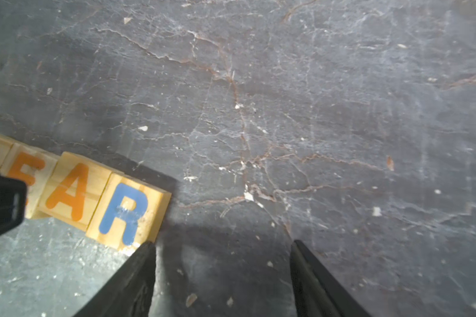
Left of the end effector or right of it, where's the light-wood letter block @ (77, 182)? Easy: left.
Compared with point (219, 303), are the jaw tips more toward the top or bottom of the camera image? The jaw tips are closer to the top edge than point (219, 303).
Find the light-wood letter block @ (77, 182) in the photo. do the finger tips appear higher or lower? In the photo, the finger tips appear lower than the light-wood letter block @ (77, 182).
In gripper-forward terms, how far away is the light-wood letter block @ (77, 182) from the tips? I'd say 0.021 m.
